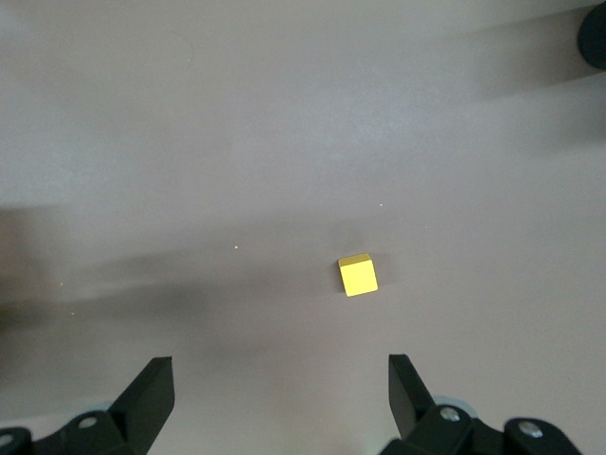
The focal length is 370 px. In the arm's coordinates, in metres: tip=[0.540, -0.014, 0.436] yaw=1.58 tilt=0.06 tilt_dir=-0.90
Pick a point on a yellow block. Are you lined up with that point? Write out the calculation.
Yellow block: pixel (359, 274)
Going straight down, the gripper lands at: (309, 224)
Gap right in the image: about 0.077 m
Gap up in the image: about -0.071 m
Image right, in the arm's axes = (cos(yaw), sin(yaw)) = (cos(1.58), sin(1.58)) = (-0.009, 1.000)
Image up, in the arm's axes = (-sin(yaw), cos(yaw)) = (-1.000, -0.009)
Move = gap right * image right + gap up * image up = 0.077 * (-0.009, 1.000) + (-0.071) * (-1.000, -0.009) = (0.070, 0.078) m
Target = tip + move = (0.540, -0.014) + (0.070, 0.078) = (0.610, 0.064) m
Length of the move = sqrt(0.070^2 + 0.078^2) = 0.105 m
Lined up (within 0.02 m)? 0.105 >= 0.02, so no
